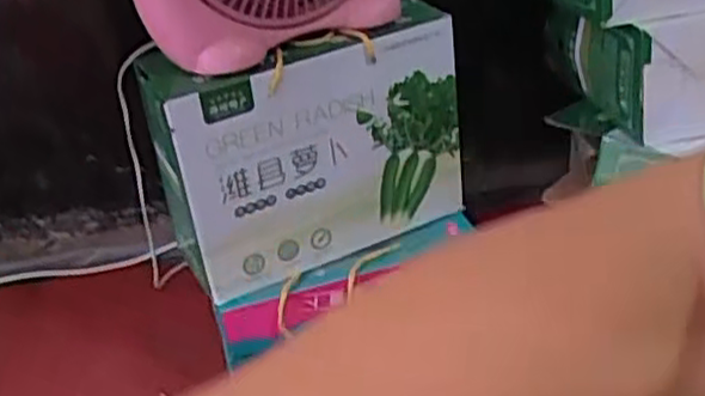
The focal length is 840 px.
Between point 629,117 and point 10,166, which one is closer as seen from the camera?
point 629,117

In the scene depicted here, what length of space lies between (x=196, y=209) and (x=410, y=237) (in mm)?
277

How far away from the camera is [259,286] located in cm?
99.7

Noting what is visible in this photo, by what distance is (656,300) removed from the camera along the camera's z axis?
0.787 ft

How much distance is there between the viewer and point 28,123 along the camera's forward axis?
129.3 centimetres

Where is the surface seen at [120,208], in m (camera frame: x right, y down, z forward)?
(-0.364, 0.017, 1.342)

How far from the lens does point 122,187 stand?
52.26 inches

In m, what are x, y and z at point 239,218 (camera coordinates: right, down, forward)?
(-0.128, 0.023, 0.965)

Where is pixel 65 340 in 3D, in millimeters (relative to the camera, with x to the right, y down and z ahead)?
(-382, 189, 1144)

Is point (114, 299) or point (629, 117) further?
point (114, 299)

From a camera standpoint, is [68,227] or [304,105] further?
[68,227]

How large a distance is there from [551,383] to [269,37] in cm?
74.2

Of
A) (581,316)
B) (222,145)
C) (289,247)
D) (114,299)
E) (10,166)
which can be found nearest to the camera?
(581,316)

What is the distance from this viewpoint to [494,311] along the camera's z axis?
246 millimetres

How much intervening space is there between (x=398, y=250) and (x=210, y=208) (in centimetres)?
24.1

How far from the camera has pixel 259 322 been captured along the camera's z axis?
1000mm

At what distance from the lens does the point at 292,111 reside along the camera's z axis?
938 millimetres

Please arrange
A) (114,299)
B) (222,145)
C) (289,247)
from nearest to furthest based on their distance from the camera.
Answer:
1. (222,145)
2. (289,247)
3. (114,299)

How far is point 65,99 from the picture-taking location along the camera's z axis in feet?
4.373

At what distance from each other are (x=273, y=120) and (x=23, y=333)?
20.16 inches

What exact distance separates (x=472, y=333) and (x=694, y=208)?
7.7 centimetres

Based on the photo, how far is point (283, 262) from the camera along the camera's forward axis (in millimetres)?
1014

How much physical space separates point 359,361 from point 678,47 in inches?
31.04
